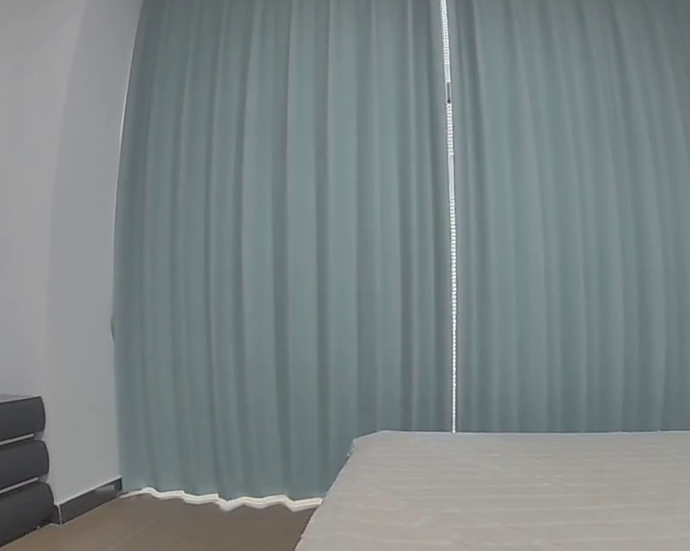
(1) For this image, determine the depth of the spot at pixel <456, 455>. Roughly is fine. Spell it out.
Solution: one hundred twenty-four centimetres
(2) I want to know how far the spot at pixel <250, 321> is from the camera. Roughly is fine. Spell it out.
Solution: two hundred seven centimetres
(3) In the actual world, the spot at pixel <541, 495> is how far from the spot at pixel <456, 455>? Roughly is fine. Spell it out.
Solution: forty-three centimetres
